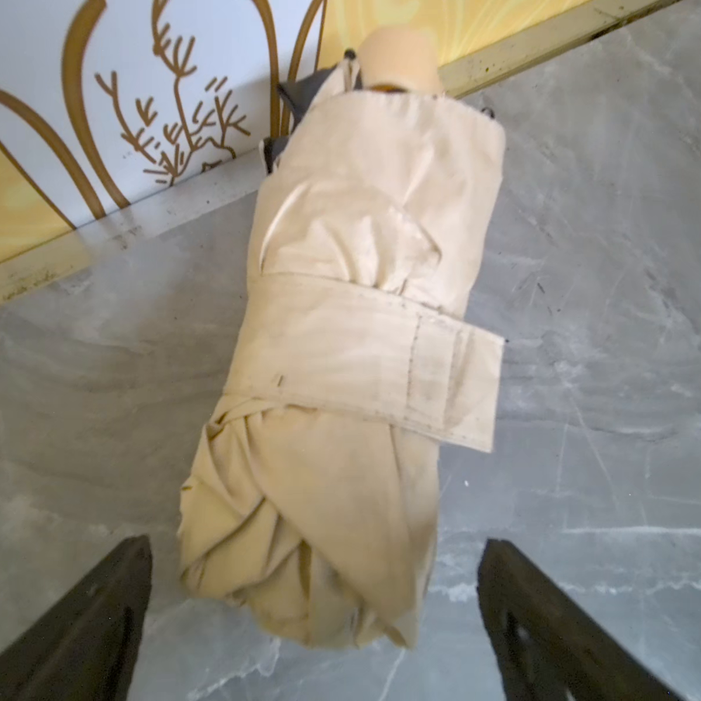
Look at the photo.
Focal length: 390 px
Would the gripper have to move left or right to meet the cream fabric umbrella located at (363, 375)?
That's right.

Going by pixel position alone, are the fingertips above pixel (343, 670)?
Yes.

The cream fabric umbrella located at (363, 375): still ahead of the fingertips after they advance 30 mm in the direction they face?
No.

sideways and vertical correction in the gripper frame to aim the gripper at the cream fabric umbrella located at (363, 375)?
You'd move 12 mm right and 39 mm up.

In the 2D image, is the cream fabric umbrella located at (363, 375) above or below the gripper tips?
The cream fabric umbrella located at (363, 375) appears above the gripper tips in the 2D image.

